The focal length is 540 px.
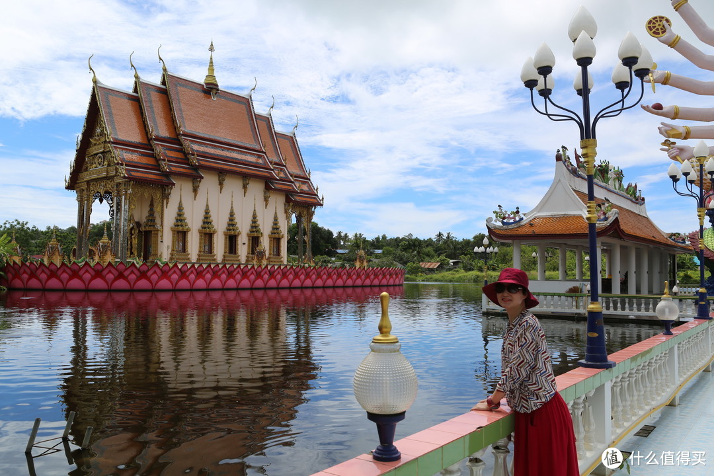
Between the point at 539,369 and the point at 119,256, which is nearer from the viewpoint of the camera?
the point at 539,369

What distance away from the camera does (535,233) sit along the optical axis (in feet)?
58.4

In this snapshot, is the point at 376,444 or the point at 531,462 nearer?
the point at 531,462

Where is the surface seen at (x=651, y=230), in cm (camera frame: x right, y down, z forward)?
(1292, -33, 2381)

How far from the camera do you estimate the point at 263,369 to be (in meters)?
7.82

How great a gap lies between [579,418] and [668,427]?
2304 millimetres

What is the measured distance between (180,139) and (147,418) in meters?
27.9

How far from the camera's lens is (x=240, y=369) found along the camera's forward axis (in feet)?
25.5

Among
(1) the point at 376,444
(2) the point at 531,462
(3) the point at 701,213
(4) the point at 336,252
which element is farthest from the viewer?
(4) the point at 336,252

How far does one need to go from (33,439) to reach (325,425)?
2.50m

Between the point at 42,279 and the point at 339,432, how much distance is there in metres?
24.8

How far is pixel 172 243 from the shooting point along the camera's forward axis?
2989cm

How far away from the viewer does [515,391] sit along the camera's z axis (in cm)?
272

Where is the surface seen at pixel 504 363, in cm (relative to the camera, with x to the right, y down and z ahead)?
(77, 65, 281)

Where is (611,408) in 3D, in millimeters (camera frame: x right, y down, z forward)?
(2030, 1360, 4336)

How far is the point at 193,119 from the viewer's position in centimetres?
3228

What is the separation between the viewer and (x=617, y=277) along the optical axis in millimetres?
19641

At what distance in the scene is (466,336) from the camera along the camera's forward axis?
12.3m

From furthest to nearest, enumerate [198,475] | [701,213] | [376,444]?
[701,213] → [376,444] → [198,475]

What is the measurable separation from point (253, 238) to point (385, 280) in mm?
11850

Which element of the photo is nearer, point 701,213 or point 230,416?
point 230,416

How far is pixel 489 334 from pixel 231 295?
1555cm

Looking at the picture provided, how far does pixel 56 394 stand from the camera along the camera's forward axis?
20.2ft
